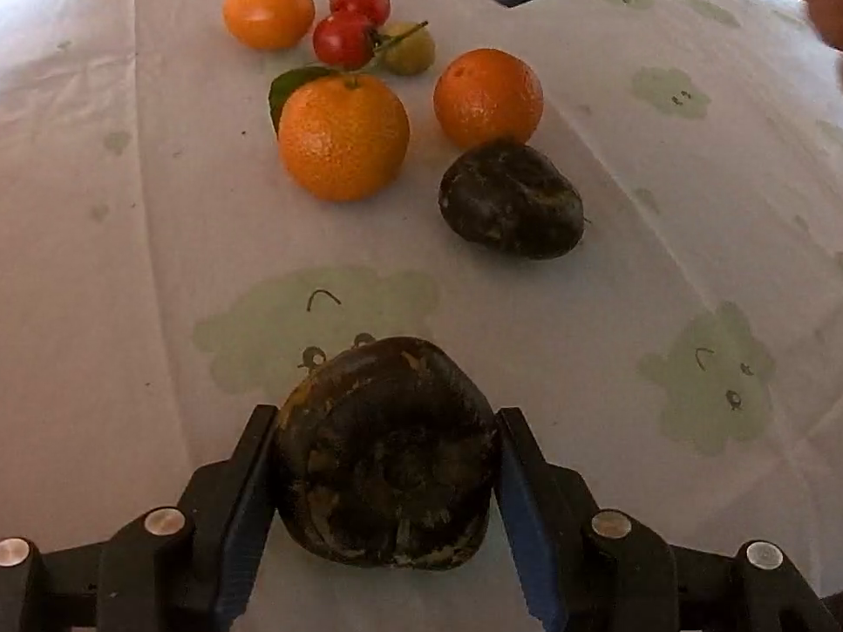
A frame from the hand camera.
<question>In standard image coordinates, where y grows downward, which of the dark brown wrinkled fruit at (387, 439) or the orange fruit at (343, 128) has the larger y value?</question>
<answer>the dark brown wrinkled fruit</answer>
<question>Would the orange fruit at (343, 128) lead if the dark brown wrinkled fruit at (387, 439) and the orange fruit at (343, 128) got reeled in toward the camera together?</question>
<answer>no</answer>
